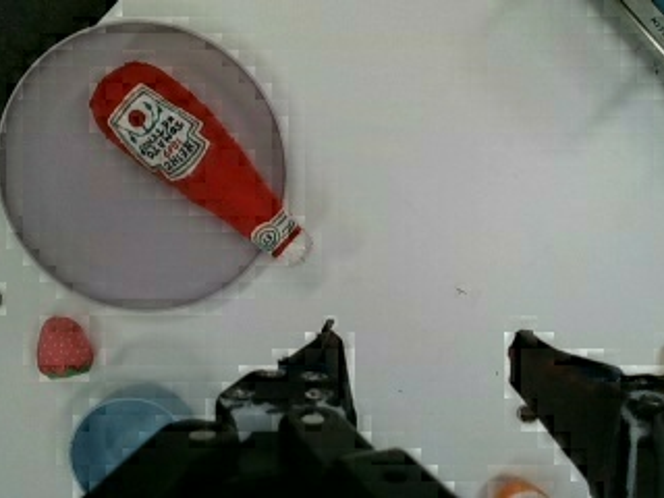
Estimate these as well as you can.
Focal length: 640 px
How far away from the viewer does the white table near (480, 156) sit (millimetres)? It's 592mm away.
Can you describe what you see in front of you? I see a white surface with a pale lilac plate on it, and a red ketchup bottle lying on the plate. A toy-like strawberry and a blue round item sit below the plate, and my black gripper fingers reach in from the bottom. Parts of other objects show at the edges.
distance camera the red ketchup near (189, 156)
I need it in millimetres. About 524mm.
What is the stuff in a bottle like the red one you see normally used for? Adding flavour to food
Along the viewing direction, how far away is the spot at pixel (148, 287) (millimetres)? 562mm from the camera.
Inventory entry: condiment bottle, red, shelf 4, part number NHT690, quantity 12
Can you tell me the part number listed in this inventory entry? The part number is NHT690.
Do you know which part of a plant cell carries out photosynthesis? The chloroplast
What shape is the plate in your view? The plate is round.
